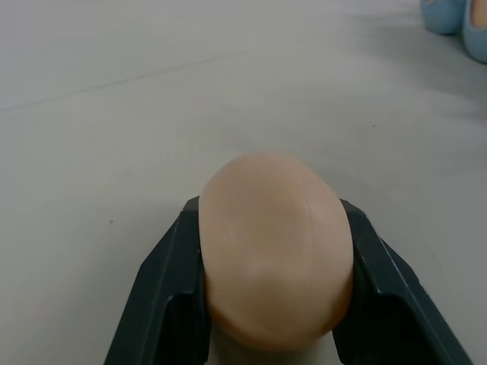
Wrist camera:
* **gripper opening for the tan egg @ (276, 236):** 3.2 cm.
